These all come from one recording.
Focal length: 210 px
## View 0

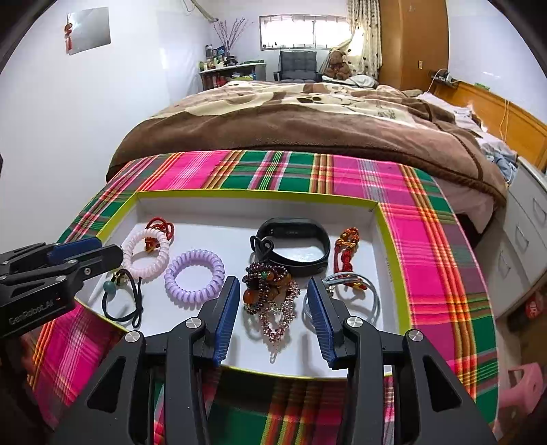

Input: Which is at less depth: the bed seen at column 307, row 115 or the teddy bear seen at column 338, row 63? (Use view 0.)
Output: the bed
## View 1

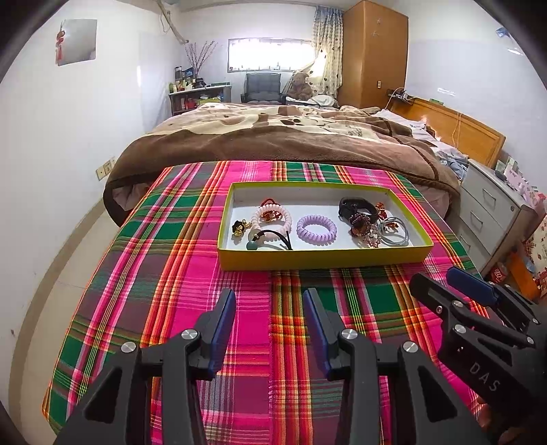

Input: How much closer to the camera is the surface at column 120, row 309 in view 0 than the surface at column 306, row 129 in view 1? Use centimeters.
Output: 76.1 cm
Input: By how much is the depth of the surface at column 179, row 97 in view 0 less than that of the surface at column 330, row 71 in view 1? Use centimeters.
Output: 29.3 cm
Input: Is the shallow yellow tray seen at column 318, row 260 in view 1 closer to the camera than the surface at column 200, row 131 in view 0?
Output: yes
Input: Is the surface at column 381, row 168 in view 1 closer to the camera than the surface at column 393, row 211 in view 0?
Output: no
